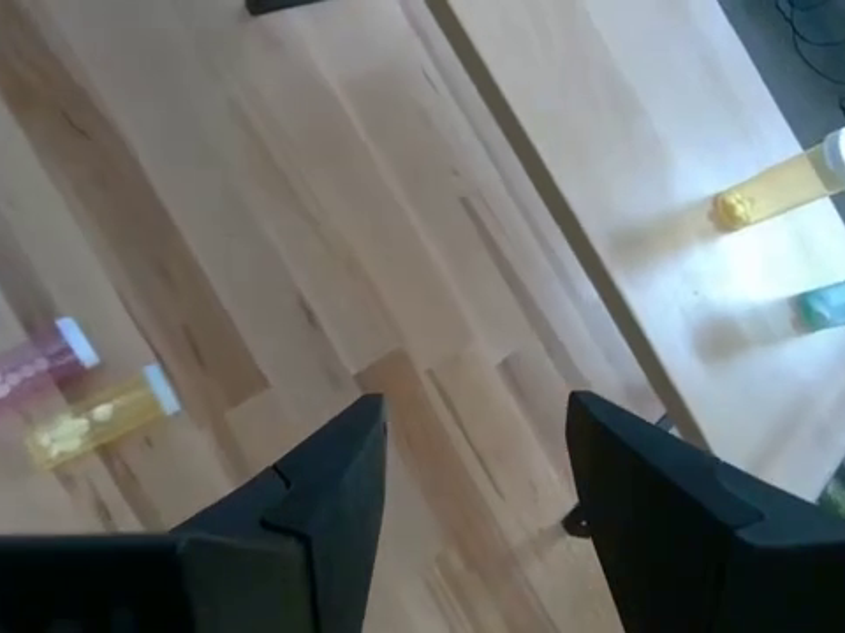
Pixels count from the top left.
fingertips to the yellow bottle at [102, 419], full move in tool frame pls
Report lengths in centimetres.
17.1 left, 8.8 down and 14.4 forward
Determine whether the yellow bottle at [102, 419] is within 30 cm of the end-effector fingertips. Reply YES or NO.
YES
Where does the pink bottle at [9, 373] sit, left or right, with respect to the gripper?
left
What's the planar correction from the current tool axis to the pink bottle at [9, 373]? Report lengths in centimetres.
20.8 left and 6.2 down
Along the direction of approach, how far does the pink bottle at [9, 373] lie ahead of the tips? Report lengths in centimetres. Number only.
14.1
